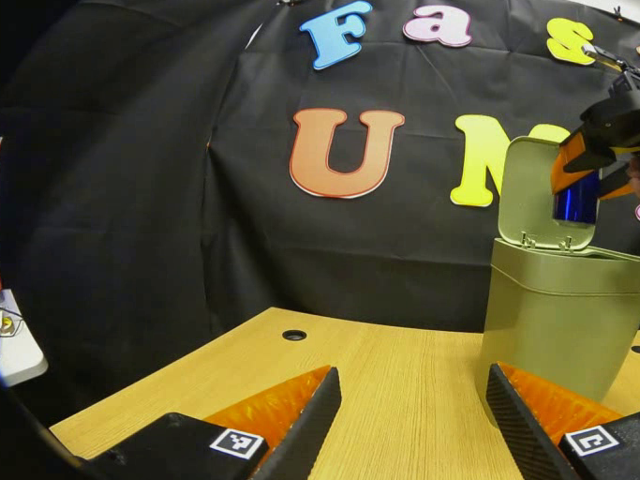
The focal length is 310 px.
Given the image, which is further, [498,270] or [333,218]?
[333,218]

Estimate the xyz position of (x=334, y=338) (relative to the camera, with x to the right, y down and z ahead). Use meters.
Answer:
(0.023, 0.240, 0.619)

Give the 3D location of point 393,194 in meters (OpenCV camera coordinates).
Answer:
(0.181, -0.132, 0.734)

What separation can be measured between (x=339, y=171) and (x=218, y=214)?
0.373 m

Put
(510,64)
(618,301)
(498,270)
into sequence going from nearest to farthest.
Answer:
(618,301)
(498,270)
(510,64)

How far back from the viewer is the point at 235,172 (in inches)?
32.02

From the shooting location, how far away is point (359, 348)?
566 millimetres

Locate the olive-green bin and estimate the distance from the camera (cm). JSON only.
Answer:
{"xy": [560, 325], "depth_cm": 22.1}

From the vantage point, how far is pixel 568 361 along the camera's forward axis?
0.219 meters

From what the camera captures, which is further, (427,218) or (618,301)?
(427,218)

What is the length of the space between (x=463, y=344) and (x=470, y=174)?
48.1 cm

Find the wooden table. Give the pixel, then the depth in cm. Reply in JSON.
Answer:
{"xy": [403, 457], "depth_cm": 24.4}

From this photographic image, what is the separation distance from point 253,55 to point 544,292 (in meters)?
1.070

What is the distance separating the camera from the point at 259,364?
19.09 inches

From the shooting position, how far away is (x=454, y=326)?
68.8 centimetres

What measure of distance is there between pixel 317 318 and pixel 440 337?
31.4cm

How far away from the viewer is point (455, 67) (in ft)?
2.269

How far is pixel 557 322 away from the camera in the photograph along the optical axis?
223 millimetres

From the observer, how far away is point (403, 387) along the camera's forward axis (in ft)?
1.325
